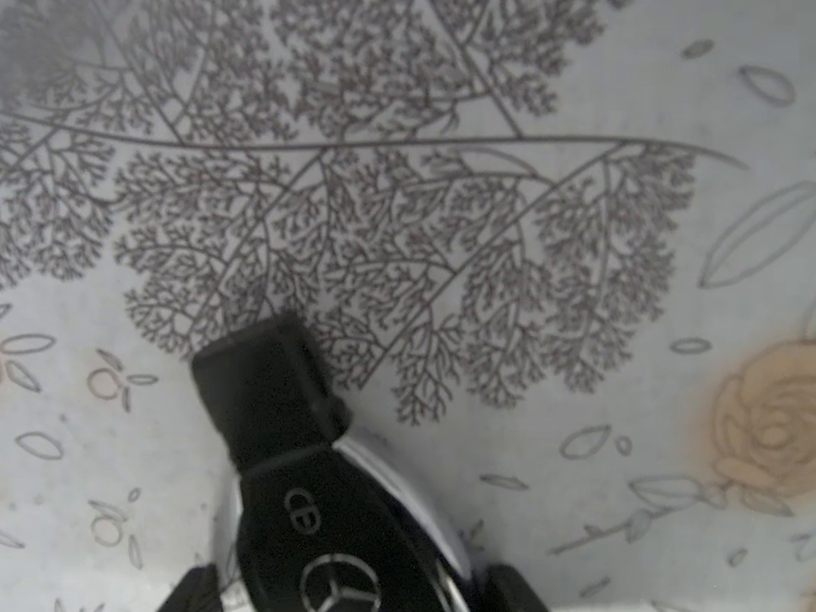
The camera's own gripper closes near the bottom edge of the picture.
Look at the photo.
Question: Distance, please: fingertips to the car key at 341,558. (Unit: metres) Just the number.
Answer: 0.016

